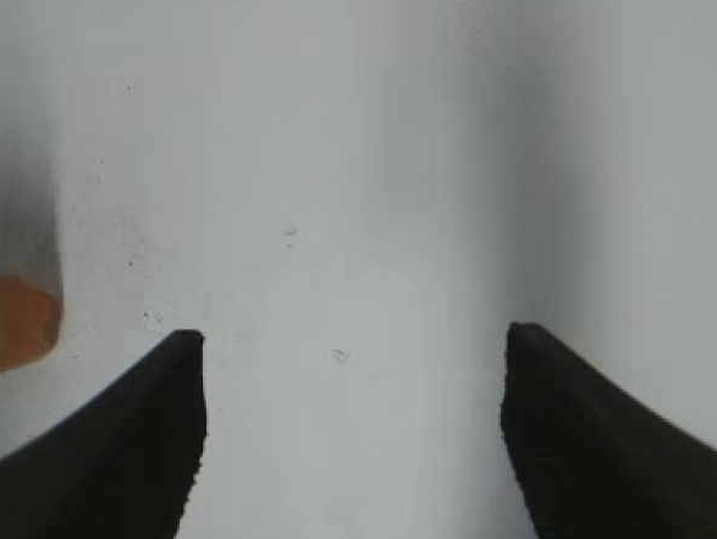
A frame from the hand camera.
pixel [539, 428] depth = 10.2cm
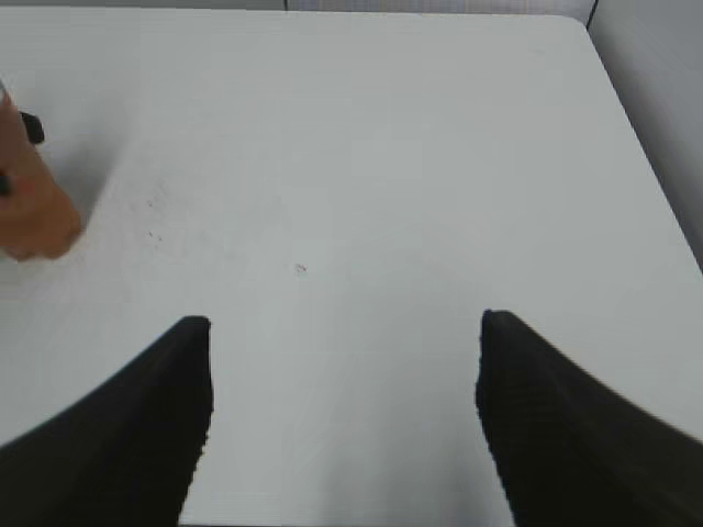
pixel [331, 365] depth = 37.7cm
